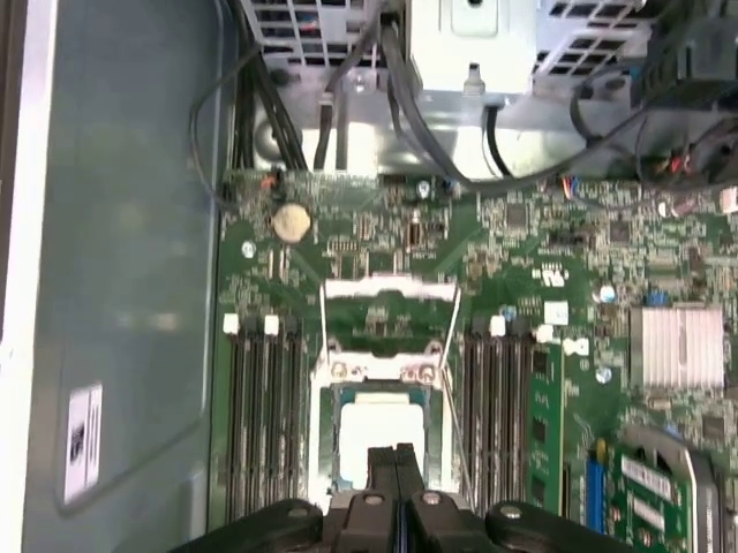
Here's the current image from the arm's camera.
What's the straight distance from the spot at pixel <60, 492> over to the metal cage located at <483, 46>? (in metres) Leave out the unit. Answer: 0.200
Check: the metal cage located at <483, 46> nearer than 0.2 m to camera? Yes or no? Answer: yes
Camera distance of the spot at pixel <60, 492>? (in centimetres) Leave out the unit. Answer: 12.3
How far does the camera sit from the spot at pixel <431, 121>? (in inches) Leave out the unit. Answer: 10.6
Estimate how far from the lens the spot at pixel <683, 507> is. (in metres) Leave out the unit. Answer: 0.179
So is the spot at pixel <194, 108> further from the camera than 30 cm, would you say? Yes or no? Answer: no
